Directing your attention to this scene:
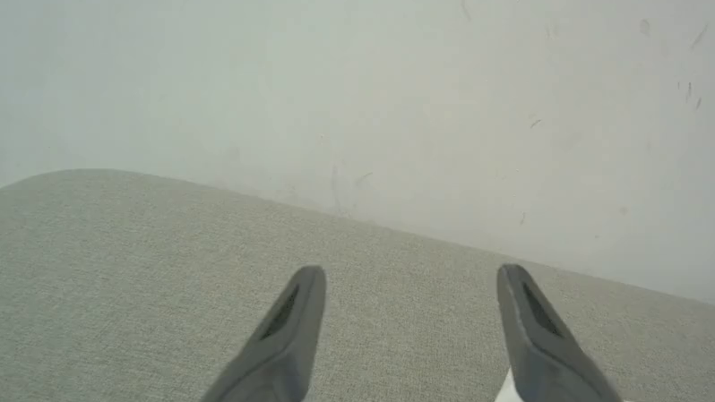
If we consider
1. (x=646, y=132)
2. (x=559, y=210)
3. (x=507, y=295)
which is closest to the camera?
(x=507, y=295)

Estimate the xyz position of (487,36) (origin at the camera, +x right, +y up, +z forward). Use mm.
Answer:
(149, 190, 495)

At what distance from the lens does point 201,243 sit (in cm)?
38.3

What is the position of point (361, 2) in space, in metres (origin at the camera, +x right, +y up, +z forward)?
(0.005, 0.227, 0.514)

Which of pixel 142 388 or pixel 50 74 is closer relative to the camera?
pixel 142 388

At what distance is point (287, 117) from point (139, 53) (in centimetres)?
19.9

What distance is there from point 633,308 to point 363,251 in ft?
0.833

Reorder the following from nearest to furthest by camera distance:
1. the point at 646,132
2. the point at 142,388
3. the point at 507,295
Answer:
the point at 507,295
the point at 142,388
the point at 646,132

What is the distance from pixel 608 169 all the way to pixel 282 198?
44.4 cm

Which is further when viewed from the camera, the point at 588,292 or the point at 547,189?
the point at 547,189

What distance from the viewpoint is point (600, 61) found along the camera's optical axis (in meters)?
0.476

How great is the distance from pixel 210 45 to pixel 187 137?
13.2cm

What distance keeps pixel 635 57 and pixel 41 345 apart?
22.99 inches

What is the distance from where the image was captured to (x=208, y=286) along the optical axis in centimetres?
32.9

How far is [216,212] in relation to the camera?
441 mm

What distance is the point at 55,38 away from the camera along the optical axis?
2.040ft

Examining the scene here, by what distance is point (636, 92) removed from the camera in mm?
480

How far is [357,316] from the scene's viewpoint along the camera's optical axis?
311 millimetres

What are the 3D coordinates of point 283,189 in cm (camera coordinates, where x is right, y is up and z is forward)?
(-10.2, 1.6, 64.5)

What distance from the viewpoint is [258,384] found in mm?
75

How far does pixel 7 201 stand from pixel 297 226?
246 millimetres

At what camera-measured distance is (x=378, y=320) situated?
310 millimetres

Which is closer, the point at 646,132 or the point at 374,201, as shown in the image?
the point at 646,132
